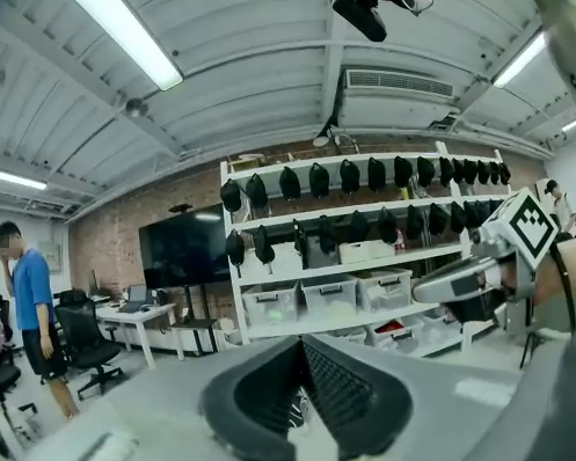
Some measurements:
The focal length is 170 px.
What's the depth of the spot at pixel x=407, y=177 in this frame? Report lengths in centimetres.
117.2cm.
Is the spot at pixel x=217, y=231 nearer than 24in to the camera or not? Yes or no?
No.
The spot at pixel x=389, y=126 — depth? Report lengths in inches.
71.0in.
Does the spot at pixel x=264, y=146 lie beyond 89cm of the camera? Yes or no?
Yes.
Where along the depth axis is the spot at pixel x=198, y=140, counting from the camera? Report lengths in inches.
86.5in.
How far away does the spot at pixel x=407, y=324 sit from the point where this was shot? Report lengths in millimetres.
1098mm.
